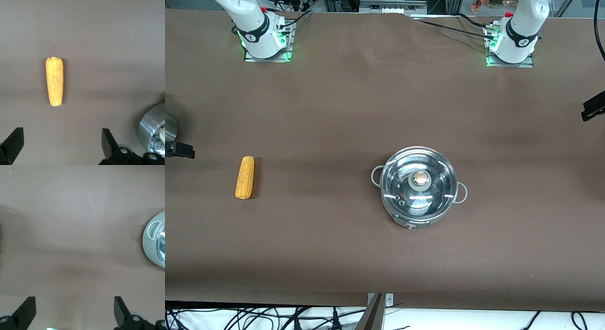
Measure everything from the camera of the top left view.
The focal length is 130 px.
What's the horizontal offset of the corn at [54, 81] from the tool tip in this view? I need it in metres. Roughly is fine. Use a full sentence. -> Measured left/right from the fingertips, the corn at [54, 81] sits 0.04m to the left.
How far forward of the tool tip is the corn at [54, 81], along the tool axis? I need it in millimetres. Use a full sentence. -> Along where the gripper points, the separation between its tips and the corn at [54, 81] is 237mm.
